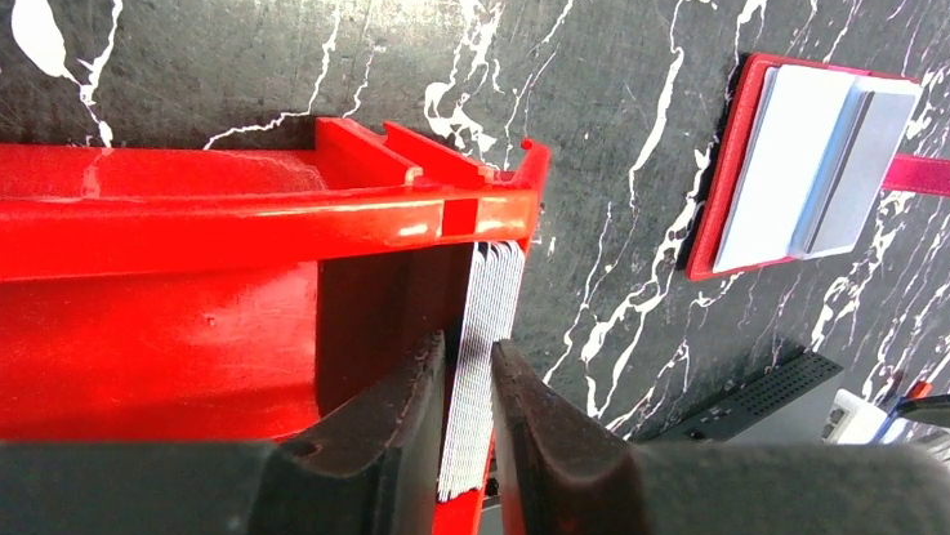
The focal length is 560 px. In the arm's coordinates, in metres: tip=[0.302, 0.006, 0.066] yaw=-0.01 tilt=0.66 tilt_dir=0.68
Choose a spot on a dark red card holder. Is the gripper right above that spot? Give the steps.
Dark red card holder: at (926, 175)
Going straight down, the gripper lands at: (388, 271)
Error right in the image ≈ 0.324 m
Error up in the image ≈ -0.009 m (measured parallel to the ground, though from here the point appears above the landing spot)
Image right, in the arm's axes = (cos(yaw), sin(yaw)) = (cos(-0.01), sin(-0.01)) = (1.000, -0.010)
Image up, in the arm's axes = (-sin(yaw), cos(yaw)) = (0.010, 1.000)
Move = error right × image right + error up × image up = 0.324 × (1.000, -0.010) + (-0.009) × (0.010, 1.000) = (0.324, -0.012) m
Target = tip + move = (0.302, 0.006) + (0.324, -0.012) = (0.626, -0.006) m
Length of the move = √(0.324² + (-0.012)²) = 0.324 m
Lined up (within 0.02 m)? 0.324 ≥ 0.02, so no
